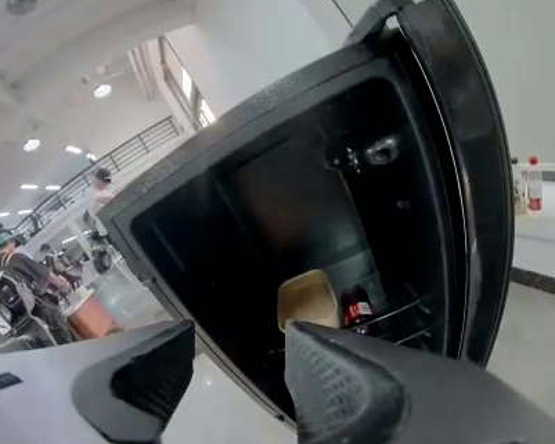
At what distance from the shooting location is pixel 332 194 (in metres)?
0.536

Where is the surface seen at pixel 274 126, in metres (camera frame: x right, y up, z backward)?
(-0.001, 0.093, -0.194)

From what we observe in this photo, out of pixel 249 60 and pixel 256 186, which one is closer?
pixel 256 186

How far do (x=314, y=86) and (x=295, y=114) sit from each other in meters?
0.033

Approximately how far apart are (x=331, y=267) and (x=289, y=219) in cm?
18.3

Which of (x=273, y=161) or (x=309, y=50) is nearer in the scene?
(x=273, y=161)

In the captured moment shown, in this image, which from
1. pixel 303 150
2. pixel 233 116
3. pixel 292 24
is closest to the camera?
pixel 233 116

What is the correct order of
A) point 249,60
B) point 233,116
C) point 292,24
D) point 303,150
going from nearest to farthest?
1. point 233,116
2. point 303,150
3. point 292,24
4. point 249,60

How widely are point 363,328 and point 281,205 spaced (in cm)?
34.0

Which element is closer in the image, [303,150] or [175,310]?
[175,310]

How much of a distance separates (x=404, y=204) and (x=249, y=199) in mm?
370

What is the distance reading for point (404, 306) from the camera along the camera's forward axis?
1.166ft

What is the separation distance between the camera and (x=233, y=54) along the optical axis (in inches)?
67.53

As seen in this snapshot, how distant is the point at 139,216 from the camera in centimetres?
23.0

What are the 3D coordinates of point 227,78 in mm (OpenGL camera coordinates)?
(-519, 1670, -2070)

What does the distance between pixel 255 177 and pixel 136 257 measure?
0.356m

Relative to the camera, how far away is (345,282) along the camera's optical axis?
589 mm

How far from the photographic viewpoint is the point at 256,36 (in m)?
1.350

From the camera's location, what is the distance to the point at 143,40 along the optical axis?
151.9cm

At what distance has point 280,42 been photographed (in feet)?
4.086

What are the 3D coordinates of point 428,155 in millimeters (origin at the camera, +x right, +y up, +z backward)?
(151, 63, -186)

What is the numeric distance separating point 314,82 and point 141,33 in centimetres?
274.1

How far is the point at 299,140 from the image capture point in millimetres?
492
